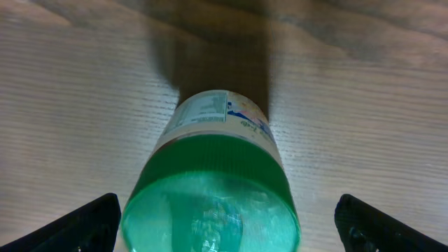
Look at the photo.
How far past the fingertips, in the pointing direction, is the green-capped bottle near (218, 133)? Approx. 6 millimetres.
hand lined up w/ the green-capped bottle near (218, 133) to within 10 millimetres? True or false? False
